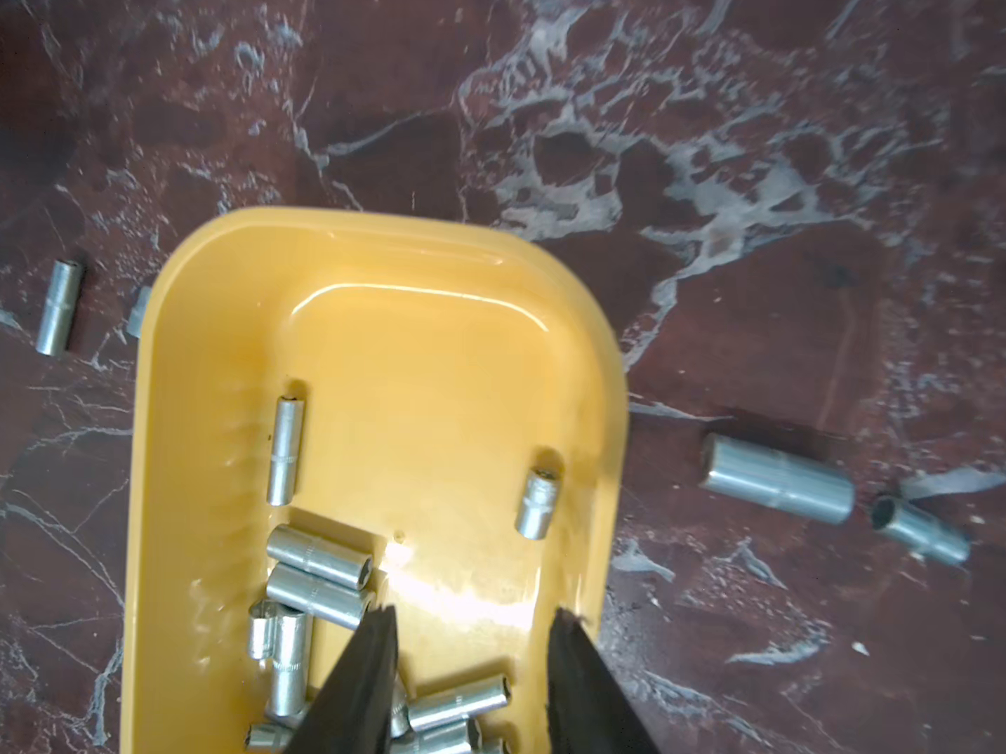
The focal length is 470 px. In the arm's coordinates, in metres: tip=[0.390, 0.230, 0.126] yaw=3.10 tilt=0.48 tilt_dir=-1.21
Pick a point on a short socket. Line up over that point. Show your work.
Short socket: at (540, 486)
Spot straight below the gripper: (519, 487)
Gap right in the image ≈ 0.009 m
Gap up in the image ≈ 0.002 m
Image right, in the arm's axes = (cos(yaw), sin(yaw)) = (cos(3.10), sin(3.10)) = (-0.999, 0.042)
Image up, in the arm's axes = (-sin(yaw), cos(yaw)) = (-0.042, -0.999)
Move = gap right × image right + gap up × image up = 0.009 × (-0.999, 0.042) + 0.002 × (-0.042, -0.999) = (-0.009, -0.002) m
New position = tip + move = (0.390, 0.230) + (-0.009, -0.002) = (0.381, 0.228) m
Length of the move = √((-0.009)² + (-0.002)²) = 0.009 m
Lined up already (within 0.02 m)? 0.009 < 0.02, so yes
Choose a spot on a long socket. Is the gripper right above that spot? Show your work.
Long socket: at (484, 694)
Spot straight below the gripper: (519, 487)
Gap right in the image ≈ -0.014 m
Gap up in the image ≈ -0.085 m
Image right, in the arm's axes = (cos(yaw), sin(yaw)) = (cos(3.10), sin(3.10)) = (-0.999, 0.042)
Image up, in the arm's axes = (-sin(yaw), cos(yaw)) = (-0.042, -0.999)
Move = gap right × image right + gap up × image up = -0.014 × (-0.999, 0.042) + (-0.085) × (-0.042, -0.999) = (0.018, 0.084) m
New position = tip + move = (0.390, 0.230) + (0.018, 0.084) = (0.408, 0.314) m
Length of the move = √(0.018² + 0.084²) = 0.086 m
Lined up (within 0.02 m)? 0.086 ≥ 0.02, so no
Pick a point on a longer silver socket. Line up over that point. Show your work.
Longer silver socket: at (769, 478)
Spot straight below the gripper: (519, 487)
Gap right in the image ≈ 0.090 m
Gap up in the image ≈ 0.012 m
Image right, in the arm's axes = (cos(yaw), sin(yaw)) = (cos(3.10), sin(3.10)) = (-0.999, 0.042)
Image up, in the arm's axes = (-sin(yaw), cos(yaw)) = (-0.042, -0.999)
Move = gap right × image right + gap up × image up = 0.090 × (-0.999, 0.042) + 0.012 × (-0.042, -0.999) = (-0.090, -0.008) m
New position = tip + move = (0.390, 0.230) + (-0.090, -0.008) = (0.300, 0.222) m
Length of the move = √((-0.090)² + (-0.008)²) = 0.090 m
Lined up already (within 0.02 m)? 0.090 ≥ 0.02, so no
